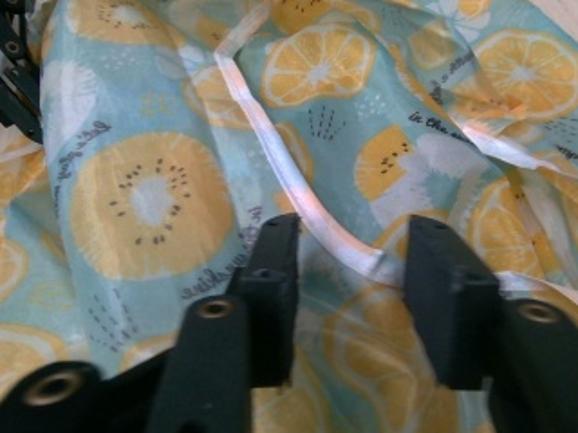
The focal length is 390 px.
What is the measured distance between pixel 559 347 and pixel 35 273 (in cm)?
21.9

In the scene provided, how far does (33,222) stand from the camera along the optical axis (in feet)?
0.692

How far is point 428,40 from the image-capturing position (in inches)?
6.84

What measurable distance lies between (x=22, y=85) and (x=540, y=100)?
9.86 inches

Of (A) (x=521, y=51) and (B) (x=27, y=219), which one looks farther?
(B) (x=27, y=219)

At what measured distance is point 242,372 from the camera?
56 millimetres

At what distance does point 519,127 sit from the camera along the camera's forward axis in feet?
0.523

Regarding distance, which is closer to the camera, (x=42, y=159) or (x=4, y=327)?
(x=4, y=327)

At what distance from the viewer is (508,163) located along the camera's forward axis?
151mm

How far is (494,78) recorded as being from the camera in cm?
17.3

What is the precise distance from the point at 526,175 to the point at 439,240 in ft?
0.289

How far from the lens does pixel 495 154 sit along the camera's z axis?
0.153 meters

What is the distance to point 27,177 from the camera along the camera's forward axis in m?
0.226

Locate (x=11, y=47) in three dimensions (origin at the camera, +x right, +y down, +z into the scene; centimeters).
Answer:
(-13.7, -8.4, 20.2)

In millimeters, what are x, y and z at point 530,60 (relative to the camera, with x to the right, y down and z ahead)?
(111, -72, 173)

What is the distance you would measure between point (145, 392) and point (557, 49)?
0.690ft

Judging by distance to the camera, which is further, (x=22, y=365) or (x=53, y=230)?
(x=53, y=230)
